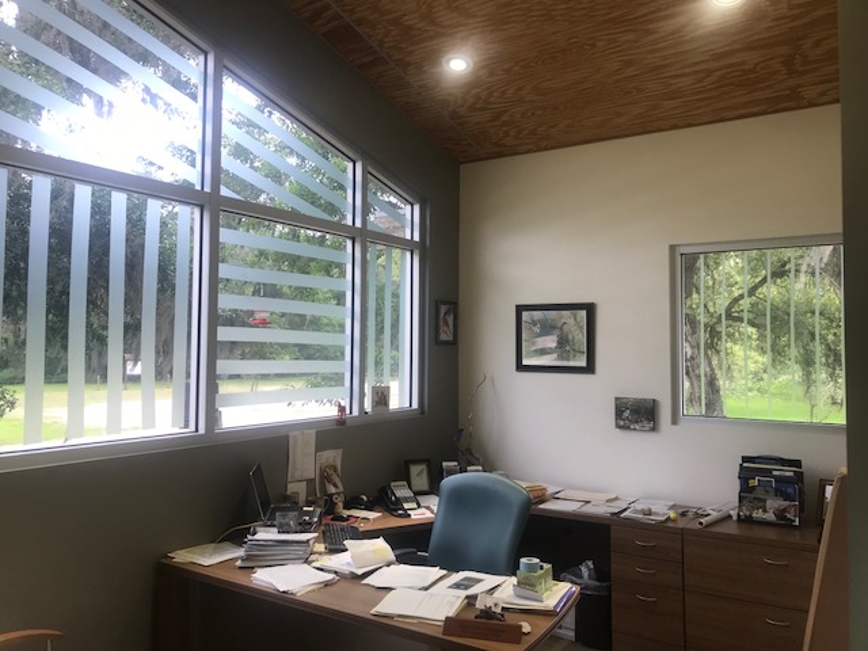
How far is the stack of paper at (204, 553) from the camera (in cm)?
275.6
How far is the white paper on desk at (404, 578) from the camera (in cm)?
243.9
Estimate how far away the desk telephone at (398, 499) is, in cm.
369.8
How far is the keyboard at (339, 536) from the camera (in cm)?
291.0
